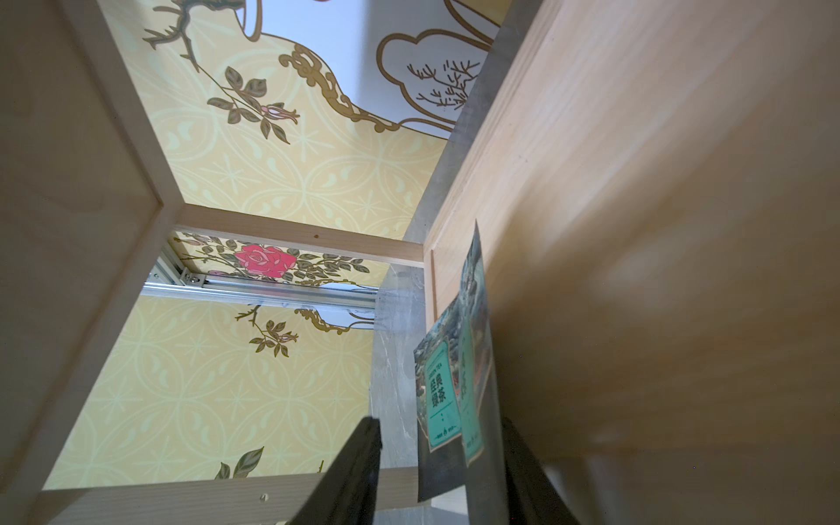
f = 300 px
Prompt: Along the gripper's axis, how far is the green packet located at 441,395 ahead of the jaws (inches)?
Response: 2.3in.

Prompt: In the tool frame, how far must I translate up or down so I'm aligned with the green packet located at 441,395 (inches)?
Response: 2.0in down.

